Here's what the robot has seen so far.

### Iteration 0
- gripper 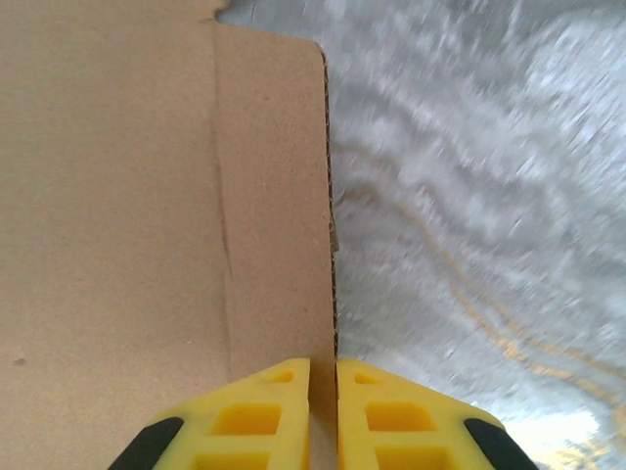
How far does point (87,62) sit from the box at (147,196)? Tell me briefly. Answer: Best guess: 4.8 centimeters.

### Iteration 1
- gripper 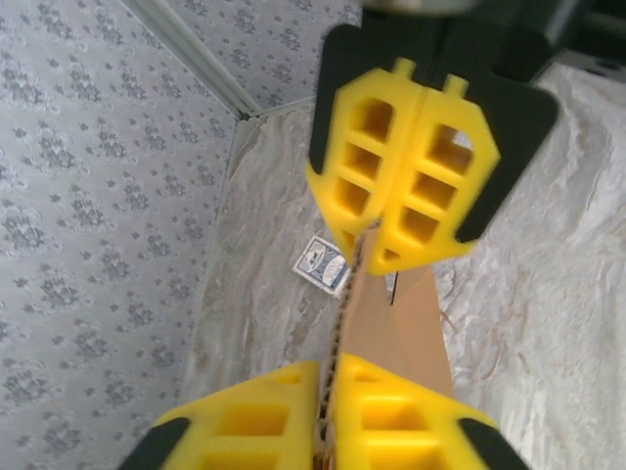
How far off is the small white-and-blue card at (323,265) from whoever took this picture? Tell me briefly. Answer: Somewhere near 57.8 centimeters.
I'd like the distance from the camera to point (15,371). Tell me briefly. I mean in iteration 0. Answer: I'd say 13.6 centimeters.
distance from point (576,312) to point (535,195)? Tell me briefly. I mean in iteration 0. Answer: I'd say 3.7 centimeters.
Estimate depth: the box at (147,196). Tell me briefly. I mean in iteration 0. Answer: Looks like 12.4 centimeters.
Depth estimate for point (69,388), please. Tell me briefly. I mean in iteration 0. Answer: Roughly 13.3 centimeters.
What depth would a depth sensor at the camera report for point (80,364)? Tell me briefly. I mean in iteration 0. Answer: The depth is 13.2 centimeters.
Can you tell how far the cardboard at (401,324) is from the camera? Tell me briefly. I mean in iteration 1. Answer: 24.8 centimeters.
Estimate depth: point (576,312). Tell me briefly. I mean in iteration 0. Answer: Estimated at 11.2 centimeters.
